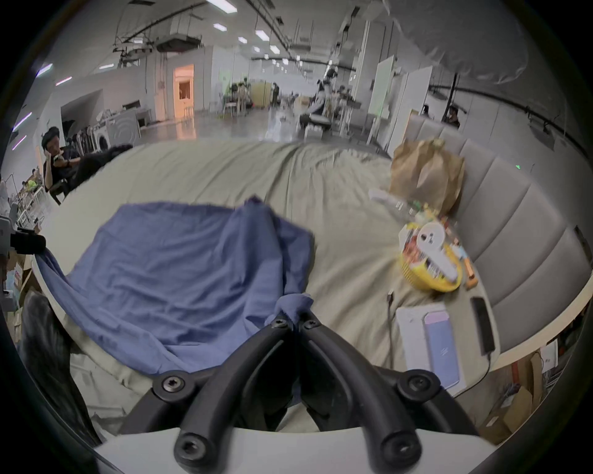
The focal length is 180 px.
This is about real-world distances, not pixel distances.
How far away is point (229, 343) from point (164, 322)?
123 mm

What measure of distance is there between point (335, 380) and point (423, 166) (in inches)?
26.26

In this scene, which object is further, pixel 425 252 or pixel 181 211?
pixel 181 211

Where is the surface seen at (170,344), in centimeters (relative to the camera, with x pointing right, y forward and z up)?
(-19.9, 19.4, -17.0)

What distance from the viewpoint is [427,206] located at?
0.447 meters

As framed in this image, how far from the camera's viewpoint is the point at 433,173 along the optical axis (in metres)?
0.453

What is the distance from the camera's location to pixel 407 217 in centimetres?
50.6

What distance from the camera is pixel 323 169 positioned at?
2.225 feet

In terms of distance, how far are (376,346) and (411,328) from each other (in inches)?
3.52

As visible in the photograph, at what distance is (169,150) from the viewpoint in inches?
29.56

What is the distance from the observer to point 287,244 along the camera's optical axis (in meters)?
0.379

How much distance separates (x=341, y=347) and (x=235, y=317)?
0.238 meters

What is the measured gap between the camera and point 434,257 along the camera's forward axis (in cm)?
29.5

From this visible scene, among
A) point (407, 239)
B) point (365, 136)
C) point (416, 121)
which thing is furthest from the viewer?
point (365, 136)

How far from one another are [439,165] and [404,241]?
1.176ft

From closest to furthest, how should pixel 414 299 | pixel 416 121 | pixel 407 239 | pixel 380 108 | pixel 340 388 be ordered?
pixel 340 388 < pixel 414 299 < pixel 407 239 < pixel 416 121 < pixel 380 108

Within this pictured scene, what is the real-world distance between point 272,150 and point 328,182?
36.1cm

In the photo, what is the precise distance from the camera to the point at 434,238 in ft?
0.992

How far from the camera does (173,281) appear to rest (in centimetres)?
27.5

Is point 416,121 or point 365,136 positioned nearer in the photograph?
point 416,121

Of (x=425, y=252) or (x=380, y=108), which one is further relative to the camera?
(x=380, y=108)

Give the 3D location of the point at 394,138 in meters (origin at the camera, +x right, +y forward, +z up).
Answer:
(1.879, 2.699, 1.911)

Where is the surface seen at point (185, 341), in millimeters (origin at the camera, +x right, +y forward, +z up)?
(-174, 207, -163)
